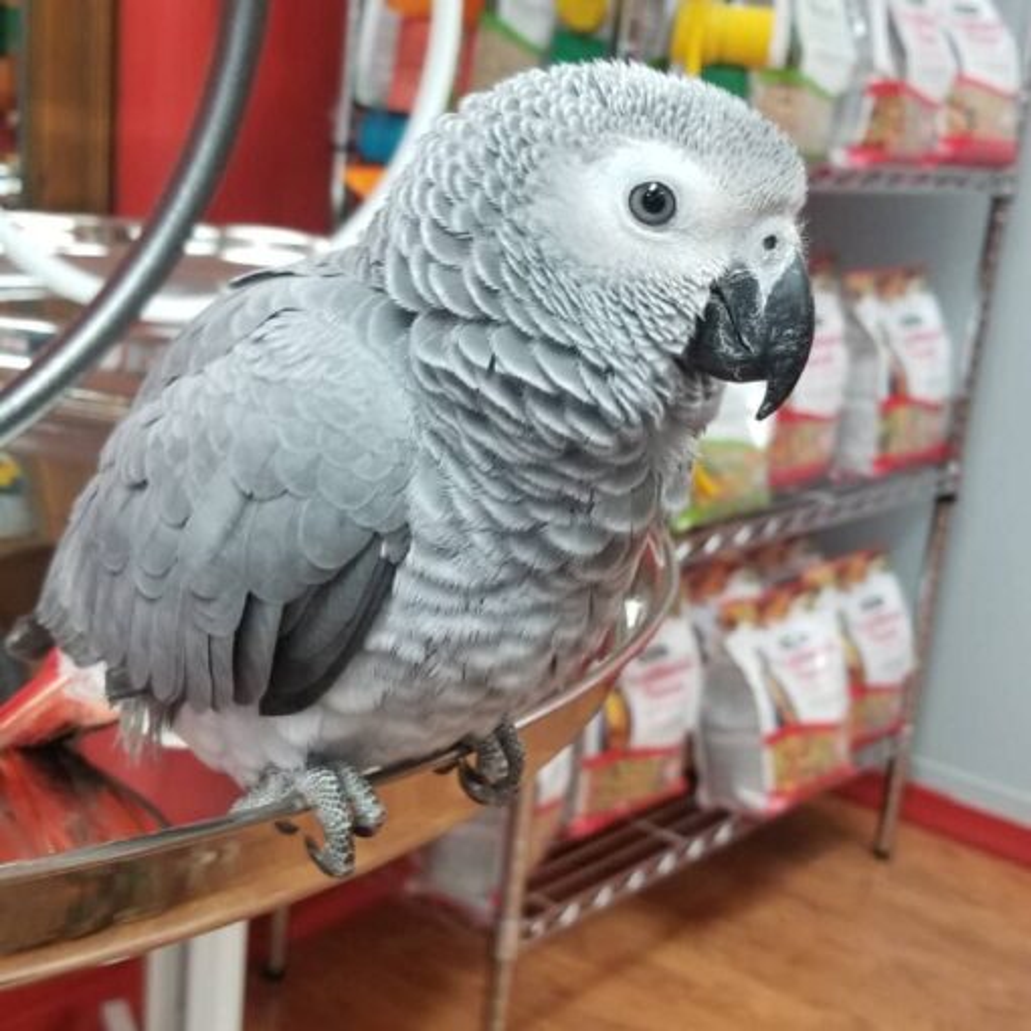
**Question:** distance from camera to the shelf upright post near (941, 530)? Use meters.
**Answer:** 2.73 meters

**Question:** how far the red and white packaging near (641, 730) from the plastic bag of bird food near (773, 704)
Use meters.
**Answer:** 0.19 meters

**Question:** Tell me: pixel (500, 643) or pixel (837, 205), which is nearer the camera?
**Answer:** Pixel (500, 643)

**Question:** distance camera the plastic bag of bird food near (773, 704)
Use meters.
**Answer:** 2.48 meters

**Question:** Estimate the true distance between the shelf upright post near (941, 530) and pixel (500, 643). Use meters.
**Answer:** 1.39 meters

